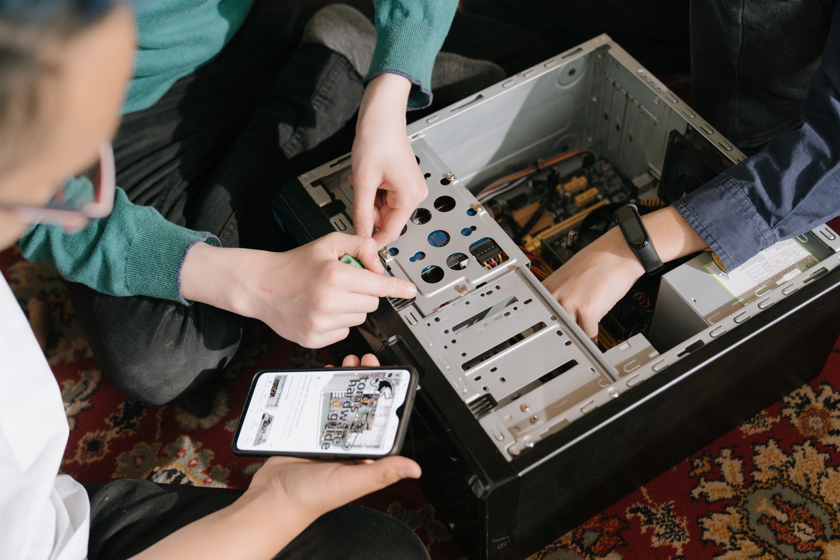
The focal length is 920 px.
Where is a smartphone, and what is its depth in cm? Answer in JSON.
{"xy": [326, 413], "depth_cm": 76.8}
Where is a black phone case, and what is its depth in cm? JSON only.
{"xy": [334, 456], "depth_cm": 74.5}
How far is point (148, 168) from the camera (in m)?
0.99
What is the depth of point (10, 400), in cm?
73.8
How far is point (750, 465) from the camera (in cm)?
98.7
